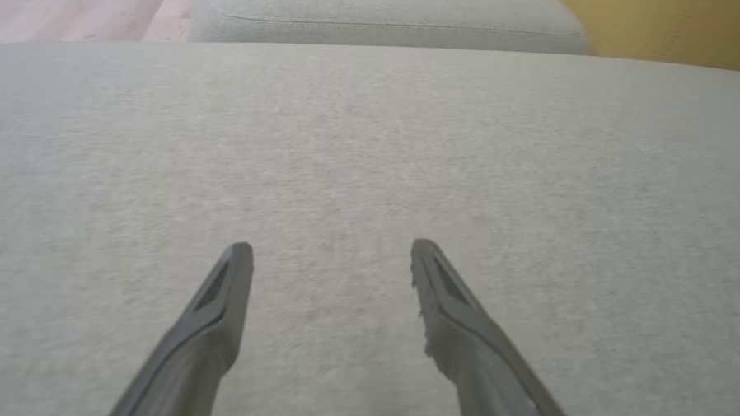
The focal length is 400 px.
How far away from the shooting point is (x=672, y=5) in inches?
21.25

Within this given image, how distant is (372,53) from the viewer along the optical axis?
0.324m

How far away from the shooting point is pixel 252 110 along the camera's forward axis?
0.762 feet

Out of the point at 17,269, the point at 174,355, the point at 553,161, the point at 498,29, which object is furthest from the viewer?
the point at 498,29

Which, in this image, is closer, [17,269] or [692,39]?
[17,269]

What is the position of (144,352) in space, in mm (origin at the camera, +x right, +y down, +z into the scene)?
(-73, 47, 123)

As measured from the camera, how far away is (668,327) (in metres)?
0.160

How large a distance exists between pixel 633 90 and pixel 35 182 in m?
0.387

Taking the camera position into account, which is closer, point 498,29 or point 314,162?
point 314,162

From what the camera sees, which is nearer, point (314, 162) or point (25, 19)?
point (314, 162)

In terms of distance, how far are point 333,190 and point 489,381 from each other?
12.8cm

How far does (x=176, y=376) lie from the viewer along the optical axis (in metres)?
0.064

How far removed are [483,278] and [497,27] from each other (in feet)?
1.552

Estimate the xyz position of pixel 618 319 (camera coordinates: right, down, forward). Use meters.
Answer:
(0.094, 0.042, 0.159)

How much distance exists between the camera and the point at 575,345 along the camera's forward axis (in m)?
0.149

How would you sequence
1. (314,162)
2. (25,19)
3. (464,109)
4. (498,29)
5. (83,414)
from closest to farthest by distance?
1. (83,414)
2. (314,162)
3. (464,109)
4. (498,29)
5. (25,19)

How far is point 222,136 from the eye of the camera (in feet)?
0.687

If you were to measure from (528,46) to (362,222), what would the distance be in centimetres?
48.9

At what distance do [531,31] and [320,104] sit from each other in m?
0.428

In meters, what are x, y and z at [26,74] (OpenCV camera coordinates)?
(-0.230, -0.091, 0.246)

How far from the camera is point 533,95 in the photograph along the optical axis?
28.8cm

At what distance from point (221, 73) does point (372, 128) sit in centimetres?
11.9

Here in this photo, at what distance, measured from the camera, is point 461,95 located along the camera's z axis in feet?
0.906
